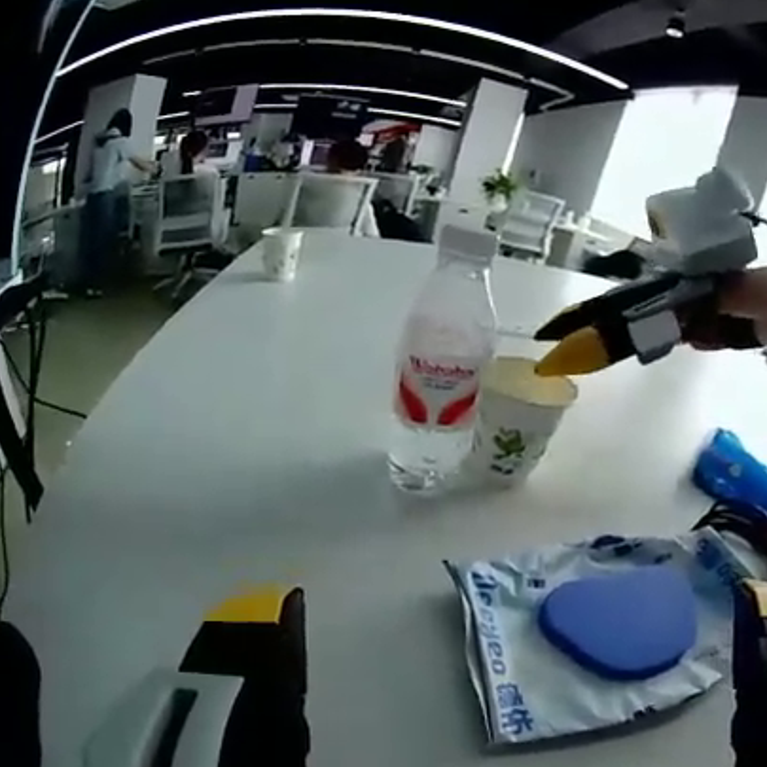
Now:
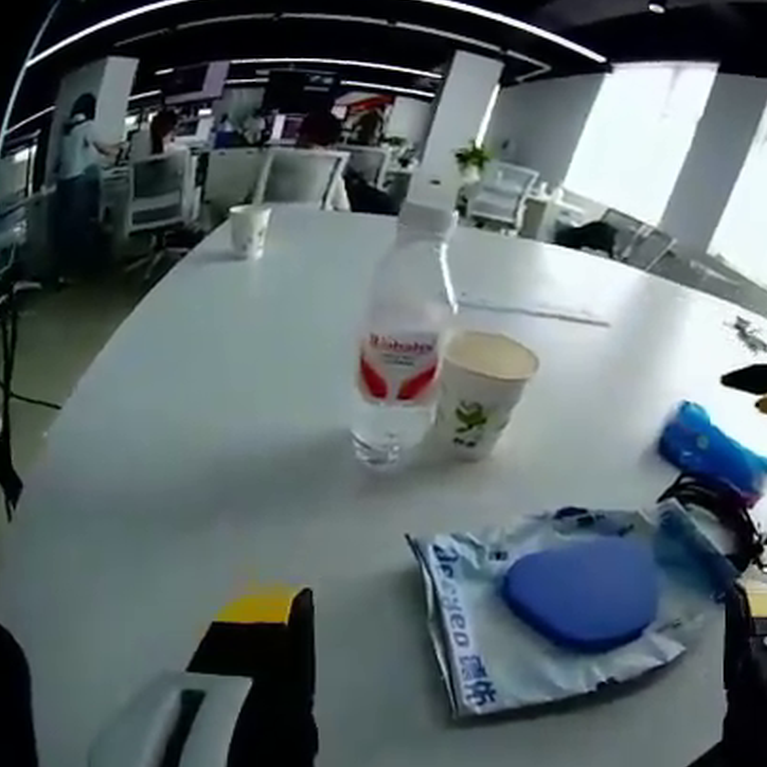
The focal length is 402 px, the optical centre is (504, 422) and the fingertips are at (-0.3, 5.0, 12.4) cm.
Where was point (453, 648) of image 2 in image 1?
[490, 676]
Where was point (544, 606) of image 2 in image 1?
[581, 635]
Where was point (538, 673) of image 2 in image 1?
[575, 701]
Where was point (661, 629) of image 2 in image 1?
[698, 657]
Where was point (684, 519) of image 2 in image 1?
[720, 546]
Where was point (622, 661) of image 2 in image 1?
[659, 690]
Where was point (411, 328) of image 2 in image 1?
[453, 352]
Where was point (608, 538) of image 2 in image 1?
[645, 567]
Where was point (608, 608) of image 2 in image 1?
[646, 637]
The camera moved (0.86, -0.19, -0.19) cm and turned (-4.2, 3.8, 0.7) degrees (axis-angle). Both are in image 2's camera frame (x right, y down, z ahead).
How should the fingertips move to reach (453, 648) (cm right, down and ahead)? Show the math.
Match in image 1: (490, 676)
Lens distortion: too large to triangulate
Depth by eye ≈ 17.3 cm
Right of the camera ≈ -2.5 cm
Down from the camera ≈ 11.1 cm
From the fingertips = (right, down, depth) - fingertips = (-2.5, 11.1, 17.3) - (-0.3, 5.0, 12.4) = (-2.2, 6.1, 4.9) cm
If I closed now, would that point be between the fingertips? no
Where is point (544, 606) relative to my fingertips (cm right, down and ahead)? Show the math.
Match in image 1: (581, 635)
Lens distortion: too large to triangulate
Depth by eye ≈ 20.6 cm
Right of the camera ≈ 2.2 cm
Down from the camera ≈ 10.3 cm
From the fingertips = (right, down, depth) - fingertips = (2.2, 10.3, 20.6) - (-0.3, 5.0, 12.4) = (2.5, 5.3, 8.2) cm
If I closed now, would that point be between the fingertips? no
